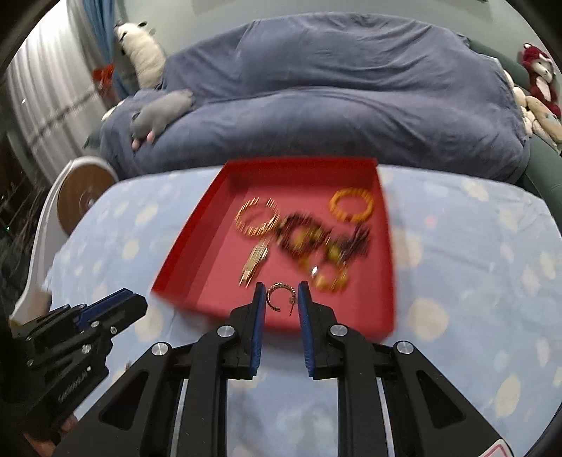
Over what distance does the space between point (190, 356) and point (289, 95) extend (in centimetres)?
103.9

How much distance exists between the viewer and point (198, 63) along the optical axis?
103.9cm

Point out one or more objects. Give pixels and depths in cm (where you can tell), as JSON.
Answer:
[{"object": "orange bracelet", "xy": [351, 204]}, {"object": "small gold hoop earring", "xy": [279, 299]}, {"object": "red tray", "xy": [197, 253], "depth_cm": 28.0}, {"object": "grey plush toy", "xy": [158, 113], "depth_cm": 87.8}]

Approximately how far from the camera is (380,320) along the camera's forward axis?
189 millimetres

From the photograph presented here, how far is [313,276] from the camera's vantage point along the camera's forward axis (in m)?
0.237

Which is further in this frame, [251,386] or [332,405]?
[251,386]

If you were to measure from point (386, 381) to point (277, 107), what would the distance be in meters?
0.929

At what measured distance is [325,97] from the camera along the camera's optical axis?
29.81 inches

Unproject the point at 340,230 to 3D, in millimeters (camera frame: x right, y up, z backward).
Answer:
(75, 8, -273)

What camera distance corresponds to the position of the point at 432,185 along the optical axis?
297mm

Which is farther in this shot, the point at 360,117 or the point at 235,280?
the point at 360,117

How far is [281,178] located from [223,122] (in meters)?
0.674

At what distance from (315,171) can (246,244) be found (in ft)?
0.497

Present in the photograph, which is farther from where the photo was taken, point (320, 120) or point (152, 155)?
point (152, 155)

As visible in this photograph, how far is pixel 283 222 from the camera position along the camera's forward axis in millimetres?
294

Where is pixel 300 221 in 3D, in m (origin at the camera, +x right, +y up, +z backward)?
(0.025, 0.020, -0.293)

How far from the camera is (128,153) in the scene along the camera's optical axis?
3.024 feet

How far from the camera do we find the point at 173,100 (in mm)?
957
